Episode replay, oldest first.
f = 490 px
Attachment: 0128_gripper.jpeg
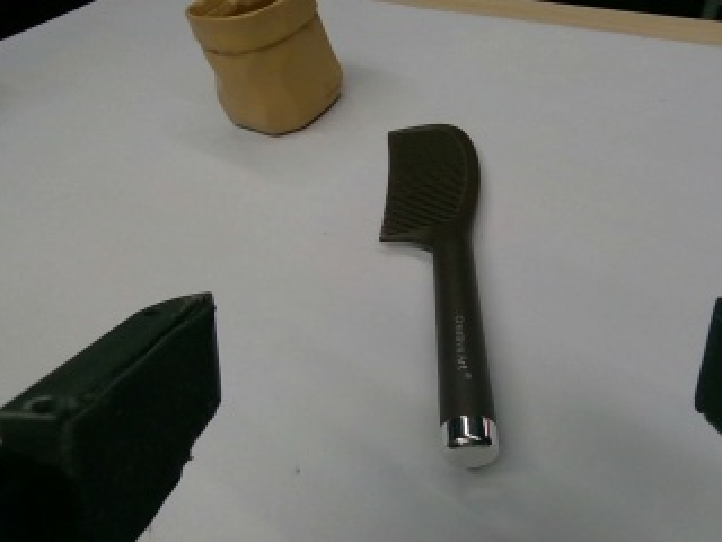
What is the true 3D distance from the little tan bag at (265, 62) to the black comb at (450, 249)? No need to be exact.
~7 inches
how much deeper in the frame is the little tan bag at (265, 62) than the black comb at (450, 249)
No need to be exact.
~3 inches
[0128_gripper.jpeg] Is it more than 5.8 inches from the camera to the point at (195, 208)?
yes
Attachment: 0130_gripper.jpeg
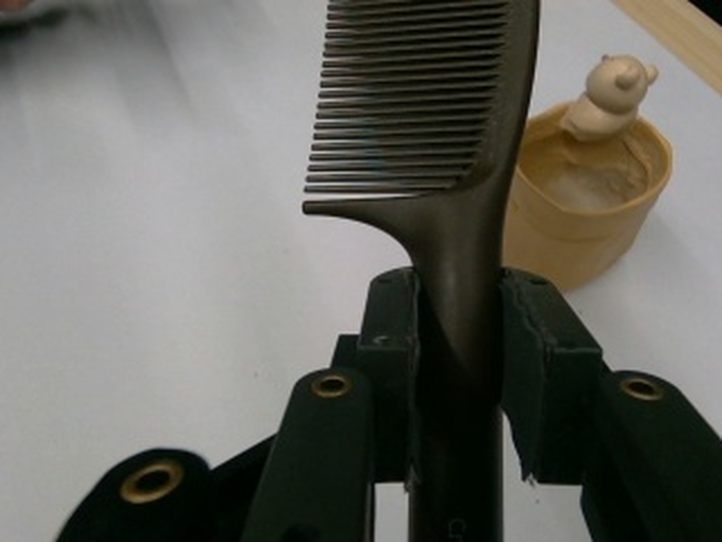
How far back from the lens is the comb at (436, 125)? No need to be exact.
~3 inches
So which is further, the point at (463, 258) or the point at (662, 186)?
the point at (662, 186)
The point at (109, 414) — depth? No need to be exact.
~10 inches
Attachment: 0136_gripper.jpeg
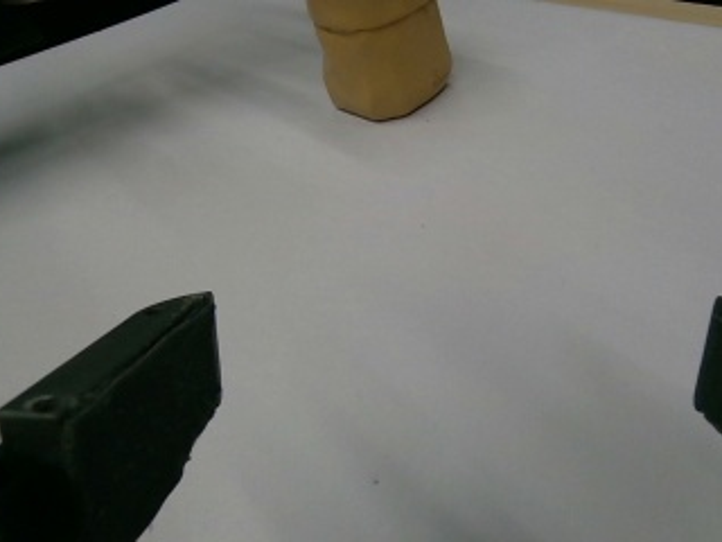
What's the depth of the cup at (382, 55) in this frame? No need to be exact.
~11 inches
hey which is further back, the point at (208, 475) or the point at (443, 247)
the point at (443, 247)
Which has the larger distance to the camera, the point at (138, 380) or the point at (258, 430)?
the point at (258, 430)
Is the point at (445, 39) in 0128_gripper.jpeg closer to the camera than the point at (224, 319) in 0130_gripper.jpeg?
no
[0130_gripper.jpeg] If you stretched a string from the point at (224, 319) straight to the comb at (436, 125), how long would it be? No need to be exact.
~8 inches
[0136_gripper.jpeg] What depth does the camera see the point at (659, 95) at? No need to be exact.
~11 inches
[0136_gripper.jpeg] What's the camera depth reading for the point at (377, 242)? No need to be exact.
~9 inches
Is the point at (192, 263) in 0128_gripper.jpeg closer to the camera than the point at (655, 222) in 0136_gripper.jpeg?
no
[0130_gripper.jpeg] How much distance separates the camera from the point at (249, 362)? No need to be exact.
~10 inches
